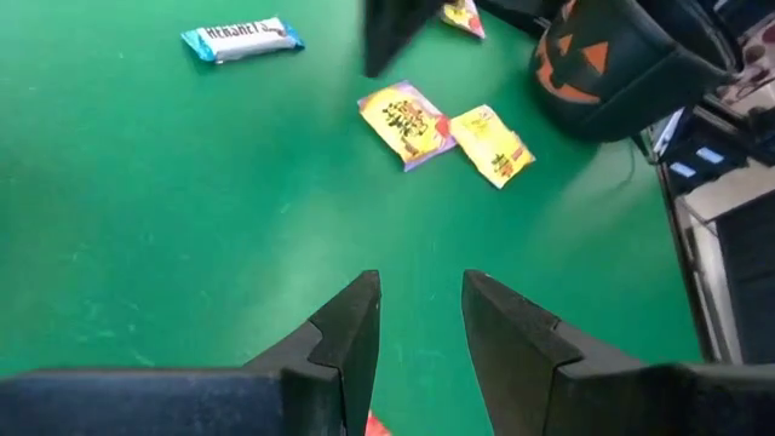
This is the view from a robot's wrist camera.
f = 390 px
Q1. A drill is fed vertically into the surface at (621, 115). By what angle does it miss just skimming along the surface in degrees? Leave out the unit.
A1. 10

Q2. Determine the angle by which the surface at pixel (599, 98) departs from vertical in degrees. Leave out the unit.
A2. 8

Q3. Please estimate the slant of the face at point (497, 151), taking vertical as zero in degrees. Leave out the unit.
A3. 88

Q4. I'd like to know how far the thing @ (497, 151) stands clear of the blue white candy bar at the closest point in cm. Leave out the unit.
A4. 14.7

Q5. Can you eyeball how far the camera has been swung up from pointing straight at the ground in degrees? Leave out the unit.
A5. 35

